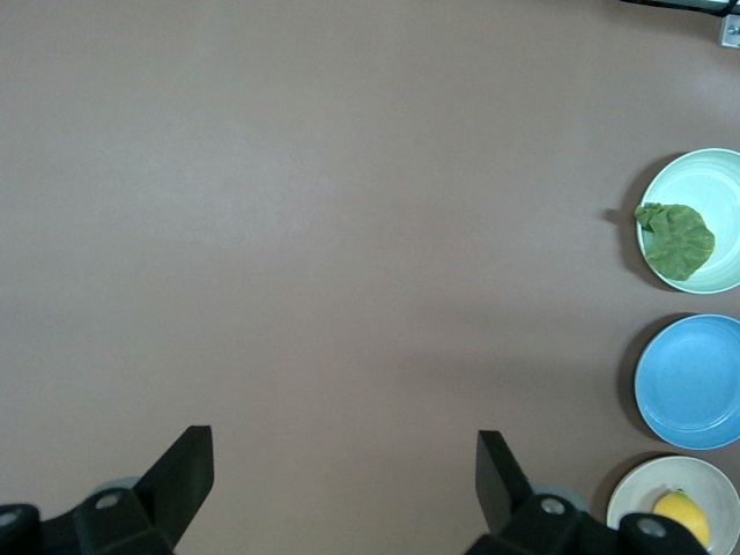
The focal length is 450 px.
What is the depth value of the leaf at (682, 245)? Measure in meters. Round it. Estimated at 0.62m.
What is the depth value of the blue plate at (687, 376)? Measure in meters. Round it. Estimated at 0.64m.
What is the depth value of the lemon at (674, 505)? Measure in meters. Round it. Estimated at 0.64m.
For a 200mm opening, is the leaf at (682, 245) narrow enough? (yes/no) Yes.
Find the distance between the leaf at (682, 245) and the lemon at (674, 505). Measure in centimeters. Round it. Approximately 37cm.
